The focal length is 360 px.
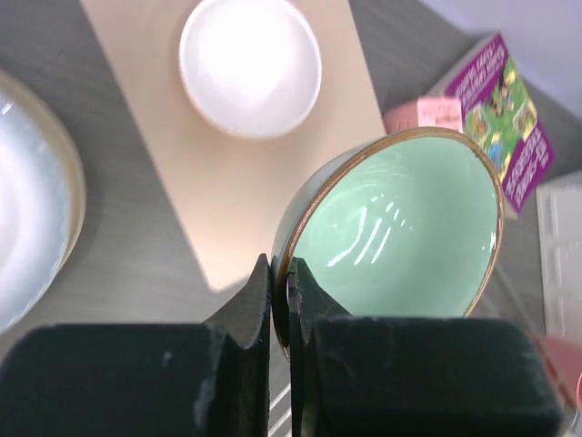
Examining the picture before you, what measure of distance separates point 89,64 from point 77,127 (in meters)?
0.053

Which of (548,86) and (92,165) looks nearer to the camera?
(92,165)

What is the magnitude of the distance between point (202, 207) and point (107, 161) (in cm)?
8.9

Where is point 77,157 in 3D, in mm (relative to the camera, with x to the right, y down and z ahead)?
(-172, -50, 284)

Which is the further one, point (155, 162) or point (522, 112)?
point (522, 112)

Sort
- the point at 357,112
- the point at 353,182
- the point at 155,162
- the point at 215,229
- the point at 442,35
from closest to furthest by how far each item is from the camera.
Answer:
the point at 353,182, the point at 155,162, the point at 215,229, the point at 357,112, the point at 442,35

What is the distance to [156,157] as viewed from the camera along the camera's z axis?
1.038 feet

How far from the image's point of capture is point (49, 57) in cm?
28.0

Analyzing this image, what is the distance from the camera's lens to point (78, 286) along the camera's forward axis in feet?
0.995

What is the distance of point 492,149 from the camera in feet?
1.441

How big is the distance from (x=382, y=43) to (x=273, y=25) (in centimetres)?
13.9

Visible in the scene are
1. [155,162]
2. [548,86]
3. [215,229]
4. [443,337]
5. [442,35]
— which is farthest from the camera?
[548,86]

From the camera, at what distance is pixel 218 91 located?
30.8 centimetres

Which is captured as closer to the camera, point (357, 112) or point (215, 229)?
point (215, 229)

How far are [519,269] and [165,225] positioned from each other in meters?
0.504

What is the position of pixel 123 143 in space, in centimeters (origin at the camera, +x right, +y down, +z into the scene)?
(-14.6, -6.6, 30.7)

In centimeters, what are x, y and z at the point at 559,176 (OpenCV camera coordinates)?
(41.2, -6.8, 54.3)

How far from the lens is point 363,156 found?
127mm

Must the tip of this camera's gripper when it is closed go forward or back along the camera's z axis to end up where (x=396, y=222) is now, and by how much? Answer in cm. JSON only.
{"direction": "forward", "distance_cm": 3.5}

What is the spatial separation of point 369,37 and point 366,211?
293 millimetres

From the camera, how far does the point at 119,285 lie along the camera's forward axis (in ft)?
1.037

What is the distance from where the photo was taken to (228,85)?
12.61 inches

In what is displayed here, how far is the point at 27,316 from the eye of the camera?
11.45 inches

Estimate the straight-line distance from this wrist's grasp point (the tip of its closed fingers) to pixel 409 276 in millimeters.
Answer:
77

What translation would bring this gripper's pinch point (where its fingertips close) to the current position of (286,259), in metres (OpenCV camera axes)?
(0.002, -0.005, -0.025)

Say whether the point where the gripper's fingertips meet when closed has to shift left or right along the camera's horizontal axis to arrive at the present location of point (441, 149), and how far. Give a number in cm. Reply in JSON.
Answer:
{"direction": "right", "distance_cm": 6.9}

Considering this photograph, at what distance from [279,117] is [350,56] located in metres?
0.119
